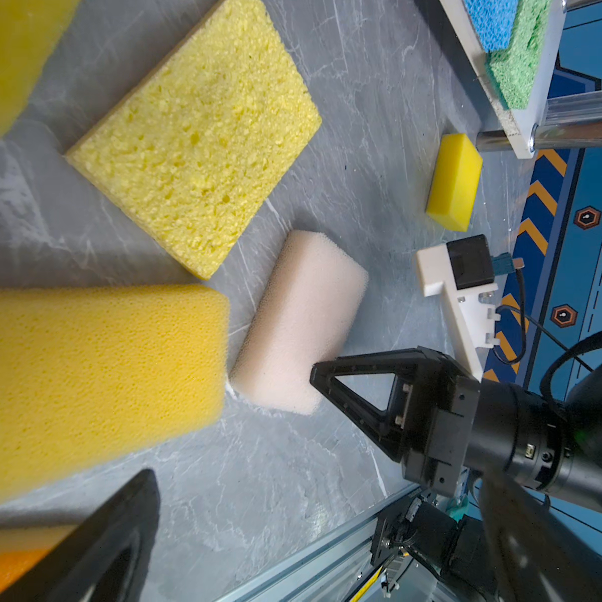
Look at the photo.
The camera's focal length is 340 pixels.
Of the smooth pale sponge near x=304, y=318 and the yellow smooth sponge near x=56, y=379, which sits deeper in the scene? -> The smooth pale sponge is the more distant one.
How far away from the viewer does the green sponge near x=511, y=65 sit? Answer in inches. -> I'd estimate 10.7 inches.
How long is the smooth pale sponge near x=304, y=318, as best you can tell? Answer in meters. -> I'd guess 0.112 meters.
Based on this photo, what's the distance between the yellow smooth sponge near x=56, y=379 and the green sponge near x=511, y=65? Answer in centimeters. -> 35.6 centimeters
